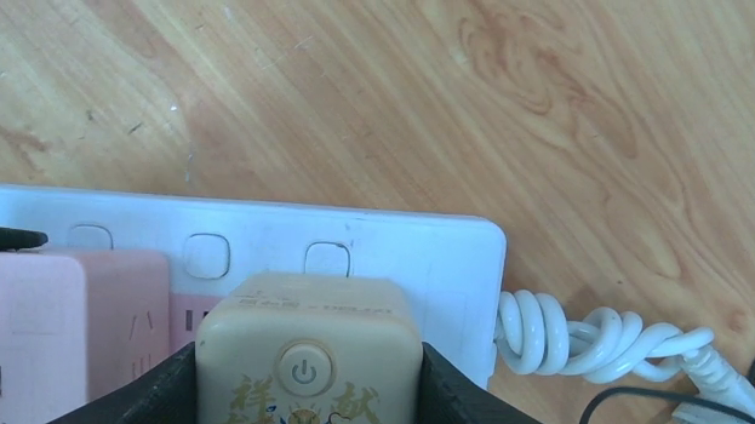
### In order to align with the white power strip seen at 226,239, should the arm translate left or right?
left

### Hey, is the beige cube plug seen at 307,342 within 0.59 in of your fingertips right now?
no

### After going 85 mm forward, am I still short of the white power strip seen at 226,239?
no

